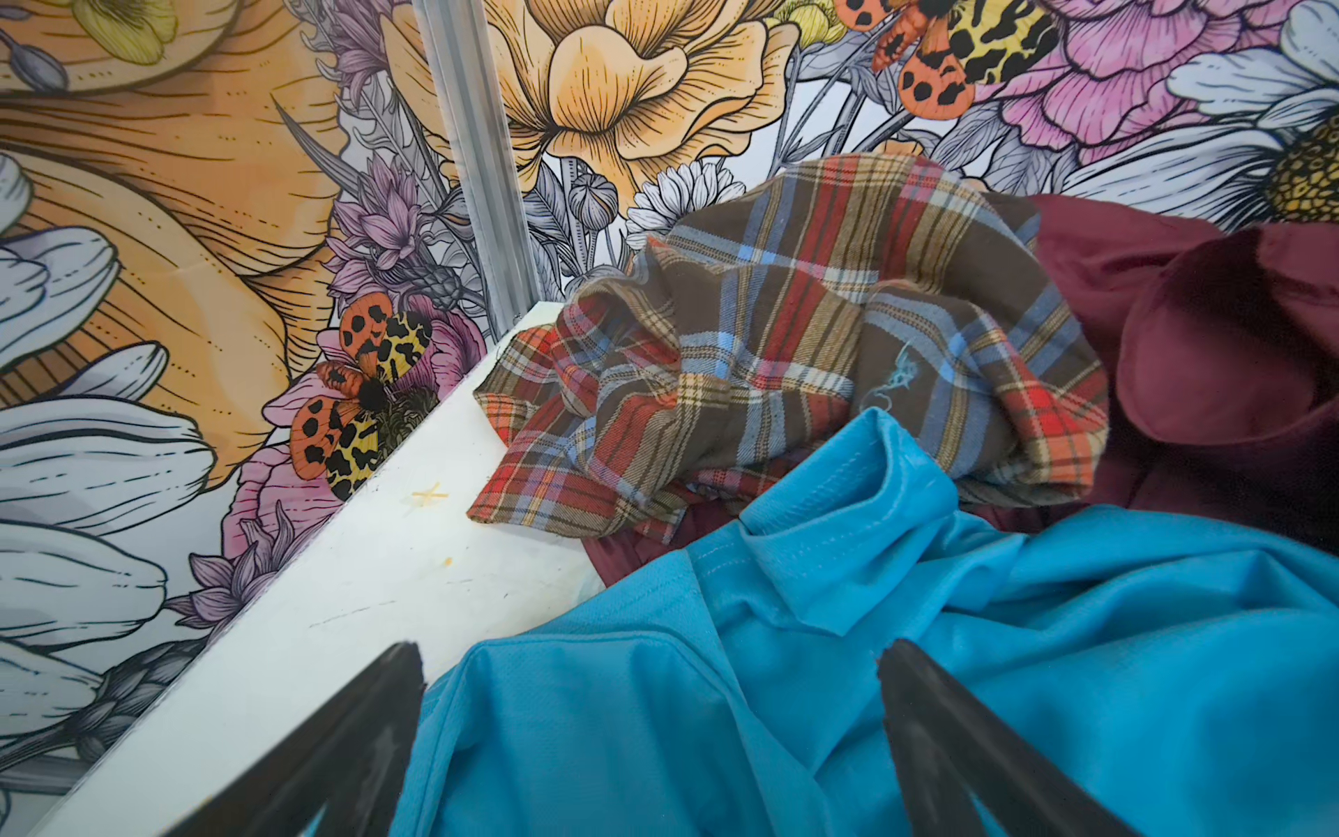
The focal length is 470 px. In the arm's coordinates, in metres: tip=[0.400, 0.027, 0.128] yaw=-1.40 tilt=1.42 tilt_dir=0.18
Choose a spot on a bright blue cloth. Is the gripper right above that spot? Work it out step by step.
Bright blue cloth: at (685, 710)
Where the gripper would land: (662, 816)
Error right in the image ≈ 0.009 m
Error up in the image ≈ 0.028 m
Image right, in the arm's axes = (cos(yaw), sin(yaw)) = (cos(-1.40), sin(-1.40)) = (0.170, -0.985)
Image up, in the arm's axes = (-sin(yaw), cos(yaw)) = (0.985, 0.170)
Move = error right · image right + error up · image up = 0.009 · (0.170, -0.985) + 0.028 · (0.985, 0.170) = (0.029, -0.004) m
Goal = tip + move = (0.400, 0.027) + (0.029, -0.004) = (0.429, 0.023) m
Distance to move = √(0.029² + (-0.004)²) = 0.029 m
Lined up (within 0.02 m)? 0.029 ≥ 0.02, so no
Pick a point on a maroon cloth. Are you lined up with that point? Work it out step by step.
Maroon cloth: at (1206, 312)
Where the gripper would land: (662, 816)
Error right in the image ≈ 0.214 m
Error up in the image ≈ 0.115 m
Image right, in the arm's axes = (cos(yaw), sin(yaw)) = (cos(-1.40), sin(-1.40)) = (0.170, -0.985)
Image up, in the arm's axes = (-sin(yaw), cos(yaw)) = (0.985, 0.170)
Move = error right · image right + error up · image up = 0.214 · (0.170, -0.985) + 0.115 · (0.985, 0.170) = (0.150, -0.191) m
Goal = tip + move = (0.400, 0.027) + (0.150, -0.191) = (0.550, -0.164) m
Distance to move = √(0.150² + (-0.191)²) = 0.243 m
Lined up (within 0.02 m)? 0.243 ≥ 0.02, so no
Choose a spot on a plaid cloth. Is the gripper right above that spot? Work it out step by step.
Plaid cloth: at (895, 300)
Where the gripper would land: (662, 816)
Error right in the image ≈ 0.106 m
Error up in the image ≈ 0.138 m
Image right, in the arm's axes = (cos(yaw), sin(yaw)) = (cos(-1.40), sin(-1.40)) = (0.170, -0.985)
Image up, in the arm's axes = (-sin(yaw), cos(yaw)) = (0.985, 0.170)
Move = error right · image right + error up · image up = 0.106 · (0.170, -0.985) + 0.138 · (0.985, 0.170) = (0.154, -0.081) m
Goal = tip + move = (0.400, 0.027) + (0.154, -0.081) = (0.554, -0.054) m
Distance to move = √(0.154² + (-0.081)²) = 0.174 m
Lined up (within 0.02 m)? 0.174 ≥ 0.02, so no
